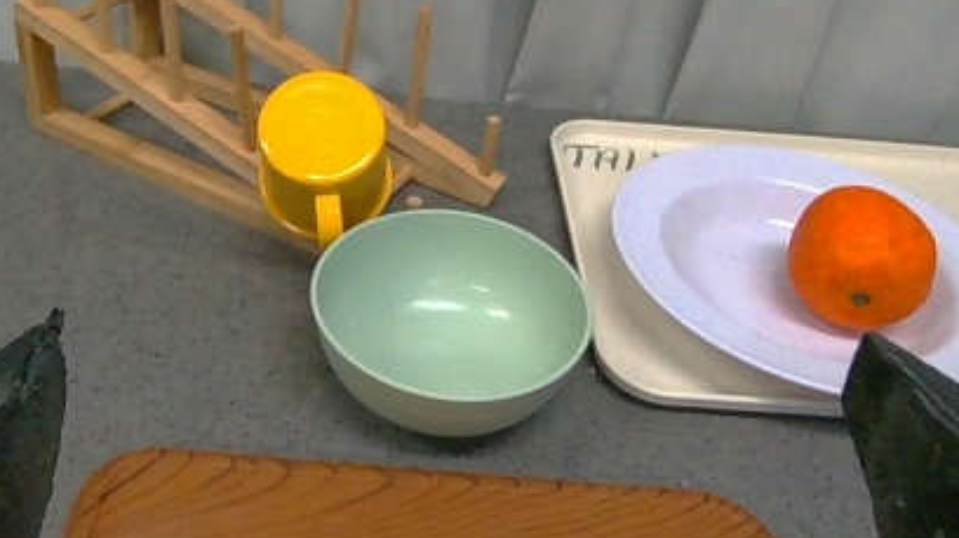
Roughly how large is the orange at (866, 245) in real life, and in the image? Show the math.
True span: about 7.8 cm
Endpoints: (840, 324), (884, 193)
Span in pixels = sqrt((884 - 840)^2 + (324 - 193)^2) = 138 px
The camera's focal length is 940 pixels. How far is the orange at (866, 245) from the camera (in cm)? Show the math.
Distance from the camera = focal length * true span / span in pixels = 940 * 7.8 / 138 = 53.1 cm
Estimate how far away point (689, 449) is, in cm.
46.5
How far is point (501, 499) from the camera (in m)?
0.420
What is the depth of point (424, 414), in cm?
41.8
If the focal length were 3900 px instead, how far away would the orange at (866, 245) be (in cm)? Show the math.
Distance from the camera = focal length * true span / span in pixels = 3900 * 7.8 / 138 = 220.4 cm
